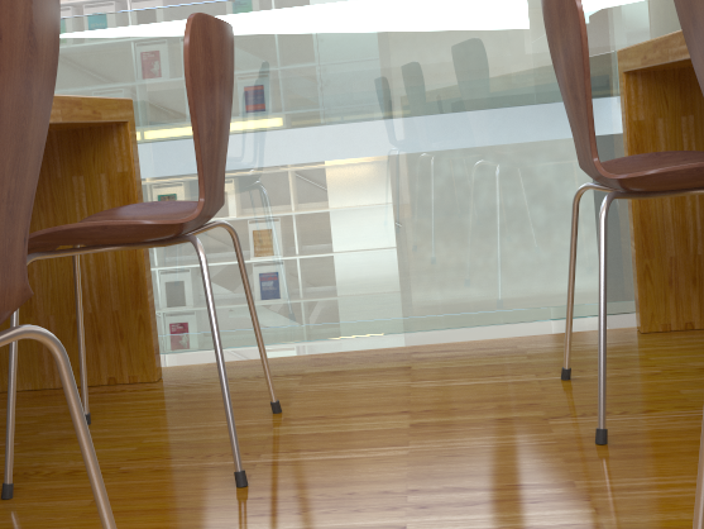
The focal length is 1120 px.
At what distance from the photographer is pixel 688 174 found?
1679 mm

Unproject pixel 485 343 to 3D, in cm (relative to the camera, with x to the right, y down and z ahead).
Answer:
(29, 17, 250)

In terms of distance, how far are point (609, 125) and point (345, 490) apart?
121cm

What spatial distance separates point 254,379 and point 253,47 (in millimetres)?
717

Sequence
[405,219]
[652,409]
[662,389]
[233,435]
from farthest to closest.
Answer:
1. [405,219]
2. [662,389]
3. [652,409]
4. [233,435]

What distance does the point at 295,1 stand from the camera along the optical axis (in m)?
2.41

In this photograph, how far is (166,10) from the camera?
2.41 meters

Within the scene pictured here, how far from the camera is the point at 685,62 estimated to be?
6.72 feet

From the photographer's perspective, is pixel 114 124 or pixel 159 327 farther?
pixel 159 327

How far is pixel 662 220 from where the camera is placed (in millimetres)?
2428

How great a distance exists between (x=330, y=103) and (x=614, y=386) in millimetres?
863

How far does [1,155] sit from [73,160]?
154 cm

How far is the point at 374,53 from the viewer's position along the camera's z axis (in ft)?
7.98

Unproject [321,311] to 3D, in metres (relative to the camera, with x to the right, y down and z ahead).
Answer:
(-0.07, 0.10, 2.50)

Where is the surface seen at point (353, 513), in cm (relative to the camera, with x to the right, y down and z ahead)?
(0, 33, 150)

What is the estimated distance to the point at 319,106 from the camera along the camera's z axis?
8.02ft

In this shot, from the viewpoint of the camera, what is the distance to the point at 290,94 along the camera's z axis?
244cm

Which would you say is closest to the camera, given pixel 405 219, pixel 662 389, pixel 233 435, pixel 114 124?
pixel 233 435

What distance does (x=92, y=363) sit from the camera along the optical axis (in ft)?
7.81

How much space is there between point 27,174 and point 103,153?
1450mm

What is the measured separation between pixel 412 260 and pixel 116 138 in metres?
0.70

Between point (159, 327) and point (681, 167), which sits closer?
point (681, 167)

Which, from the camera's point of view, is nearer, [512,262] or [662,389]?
[662,389]
